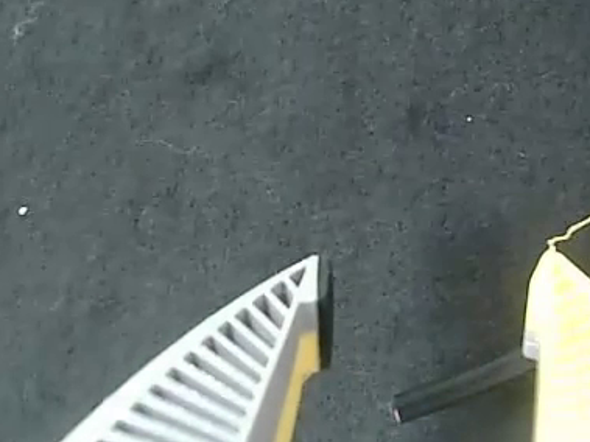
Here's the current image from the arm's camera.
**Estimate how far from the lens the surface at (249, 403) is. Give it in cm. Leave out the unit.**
9.5

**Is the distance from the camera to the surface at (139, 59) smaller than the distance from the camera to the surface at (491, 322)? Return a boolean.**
false

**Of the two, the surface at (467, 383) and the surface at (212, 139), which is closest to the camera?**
surface at (467, 383)

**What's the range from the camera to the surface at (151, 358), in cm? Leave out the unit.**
17.9

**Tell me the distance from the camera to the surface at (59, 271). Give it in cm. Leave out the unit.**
19.0

